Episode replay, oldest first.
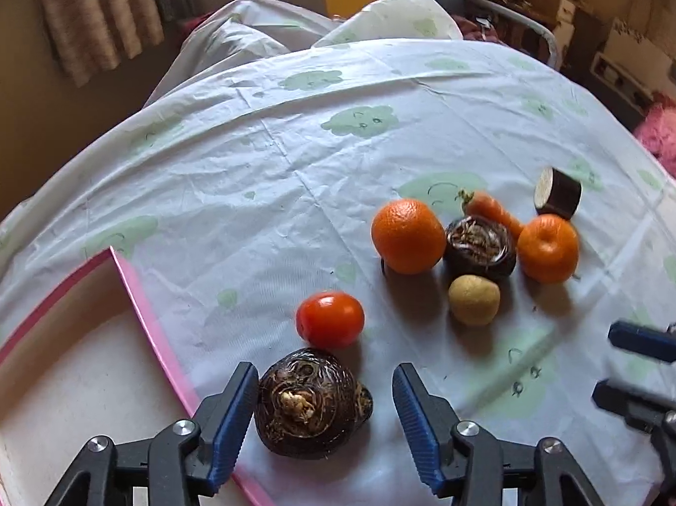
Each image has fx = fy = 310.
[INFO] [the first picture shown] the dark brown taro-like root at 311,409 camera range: 10.7 cm.
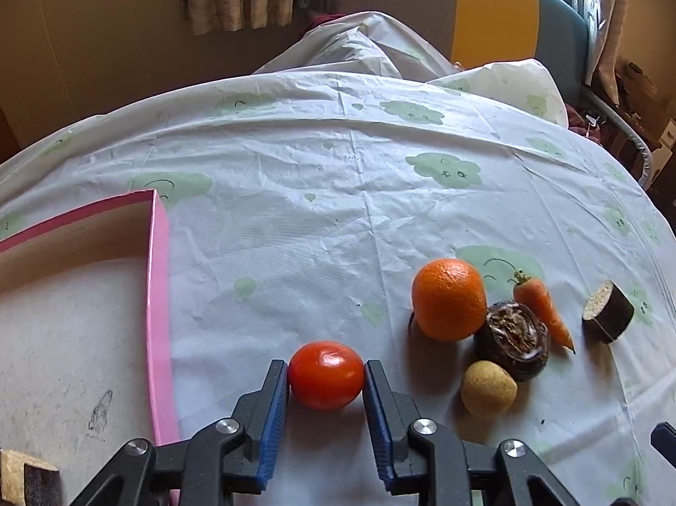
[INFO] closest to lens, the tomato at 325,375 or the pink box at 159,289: The tomato.
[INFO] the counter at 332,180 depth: 19.5 cm.
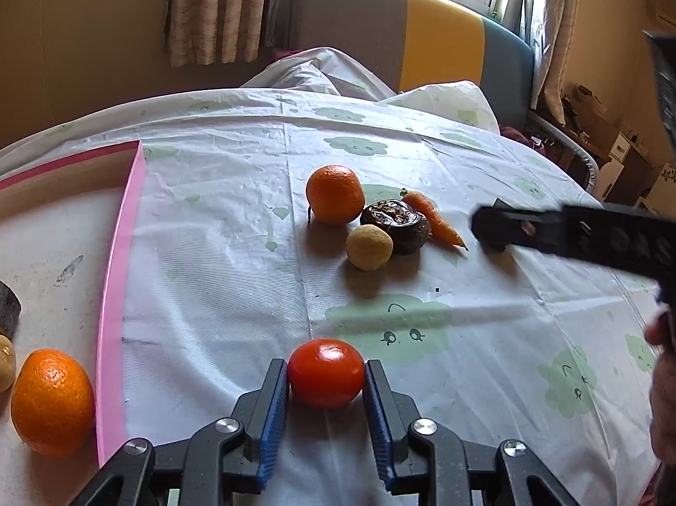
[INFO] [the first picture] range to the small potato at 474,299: 12.9 cm.
